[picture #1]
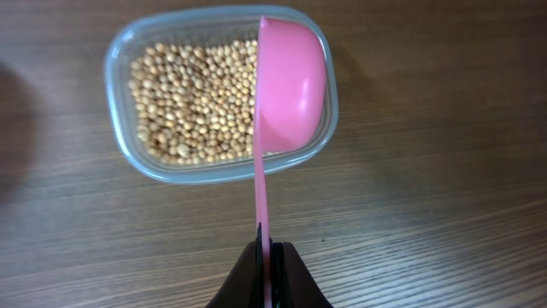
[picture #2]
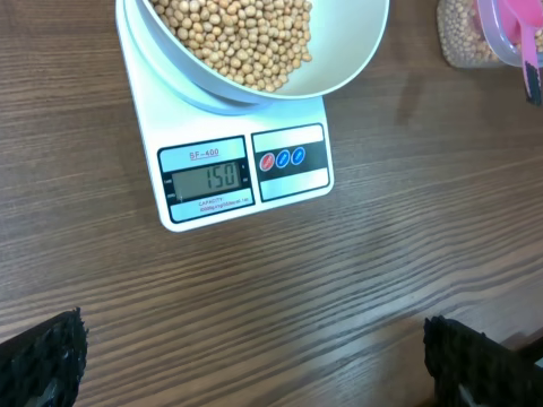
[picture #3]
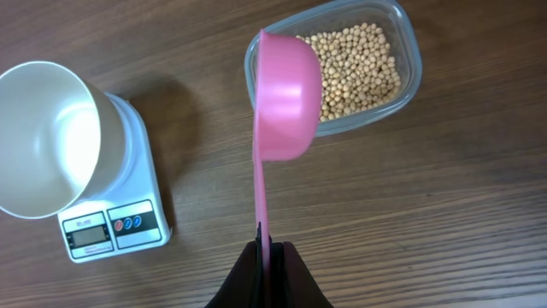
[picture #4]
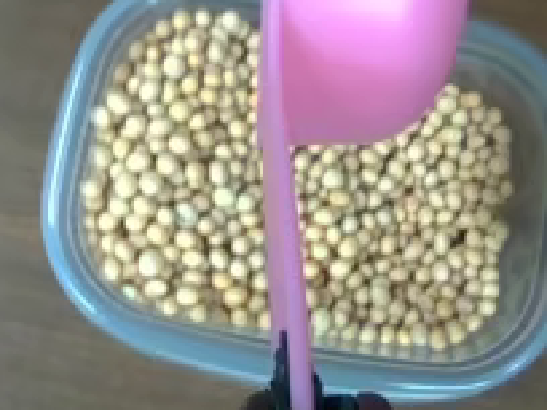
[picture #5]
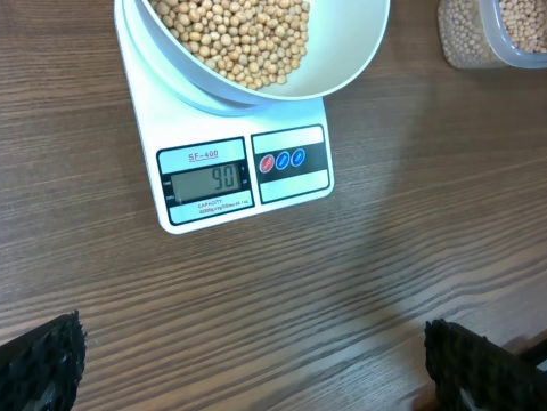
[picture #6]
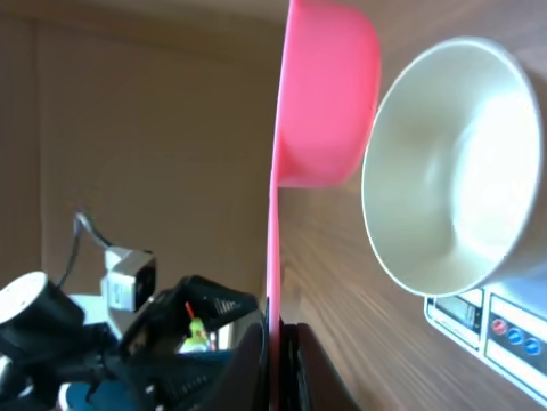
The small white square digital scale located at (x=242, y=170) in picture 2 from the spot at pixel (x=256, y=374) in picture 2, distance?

Around 6.8 inches.

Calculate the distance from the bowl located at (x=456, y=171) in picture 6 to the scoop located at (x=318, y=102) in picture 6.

Looks like 9.3 inches.

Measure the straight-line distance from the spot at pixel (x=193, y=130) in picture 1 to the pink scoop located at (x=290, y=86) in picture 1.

They're about 5.5 inches apart.

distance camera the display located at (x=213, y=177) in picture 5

Roughly 10.8 inches.

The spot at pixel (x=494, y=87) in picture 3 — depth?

Somewhere near 11.7 inches.

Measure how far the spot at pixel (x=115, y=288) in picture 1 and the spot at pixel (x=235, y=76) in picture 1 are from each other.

roughly 8.7 inches

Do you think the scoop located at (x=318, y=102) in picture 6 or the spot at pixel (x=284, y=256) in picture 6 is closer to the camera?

The scoop located at (x=318, y=102) in picture 6 is closest.

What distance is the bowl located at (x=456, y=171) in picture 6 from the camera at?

It's 12.0 inches away.

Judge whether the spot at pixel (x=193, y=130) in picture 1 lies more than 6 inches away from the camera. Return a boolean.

true

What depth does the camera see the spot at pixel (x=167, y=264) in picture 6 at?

Its depth is about 41.2 inches.

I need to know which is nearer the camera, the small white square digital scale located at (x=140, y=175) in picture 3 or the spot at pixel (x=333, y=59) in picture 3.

The spot at pixel (x=333, y=59) in picture 3 is closer to the camera.

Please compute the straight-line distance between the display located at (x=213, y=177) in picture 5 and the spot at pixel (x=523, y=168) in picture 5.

15.8 inches

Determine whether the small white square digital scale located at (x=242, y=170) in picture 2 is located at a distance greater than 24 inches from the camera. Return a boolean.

false

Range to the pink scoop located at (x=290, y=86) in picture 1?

Close to 4.0 inches.

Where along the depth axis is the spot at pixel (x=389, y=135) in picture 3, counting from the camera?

12.5 inches, roughly.

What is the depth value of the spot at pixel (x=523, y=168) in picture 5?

It's 18.2 inches away.

